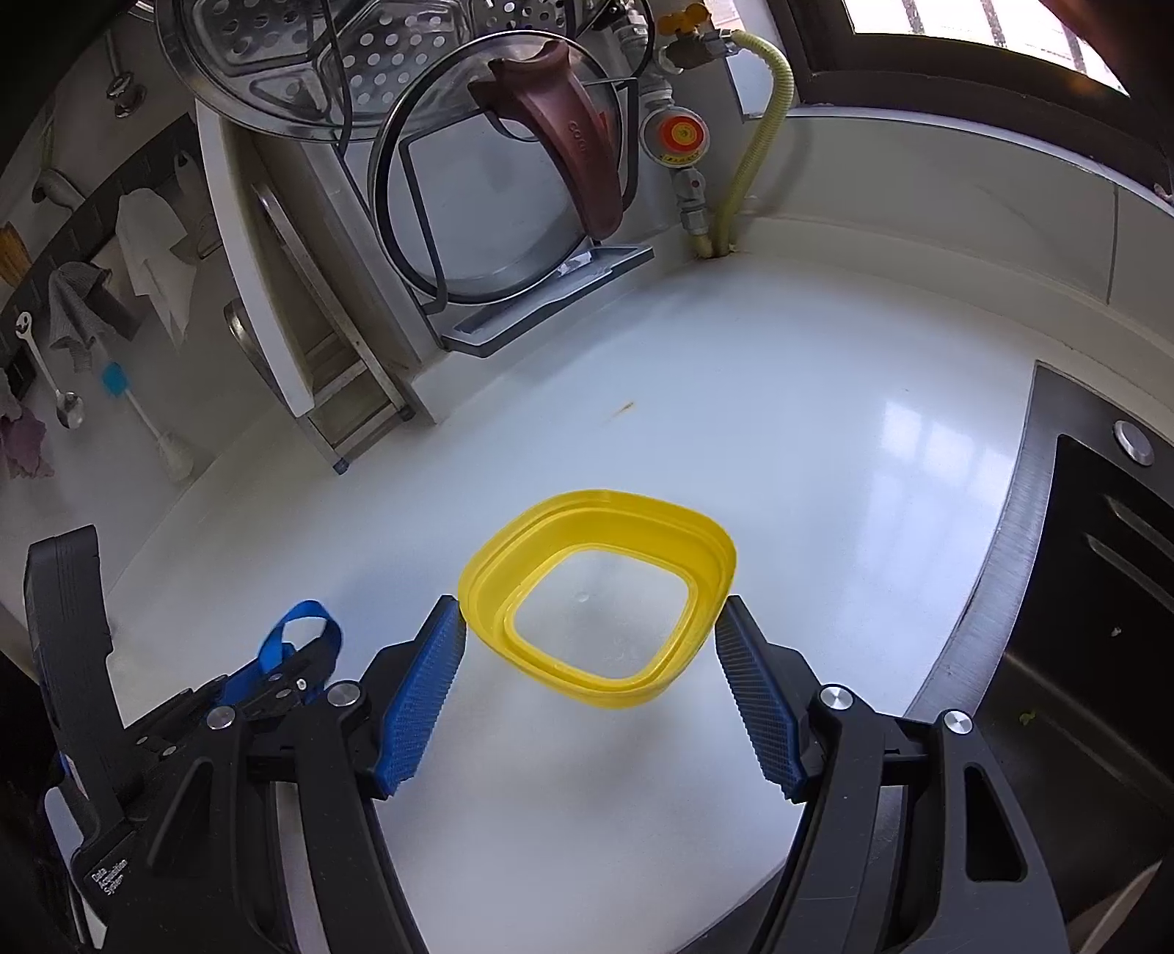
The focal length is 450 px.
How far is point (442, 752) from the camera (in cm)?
14.9
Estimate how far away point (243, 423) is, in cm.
42.9
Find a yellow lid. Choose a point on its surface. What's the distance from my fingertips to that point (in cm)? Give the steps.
Where the fingertips would meet: pixel (593, 625), depth ≈ 12.9 cm
Yellow lid: pixel (674, 538), depth ≈ 13.7 cm
Forward = object depth − fingertip depth = 13.7 − 12.9 = 0.8 cm
Right of the fingertips ≈ 2.5 cm
Down from the fingertips ≈ -2.5 cm
Total distance = √(forward² + right² + down²) = √(0.8² + 2.5² + (-2.5)²) = 3.6 cm
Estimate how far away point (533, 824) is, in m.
0.12
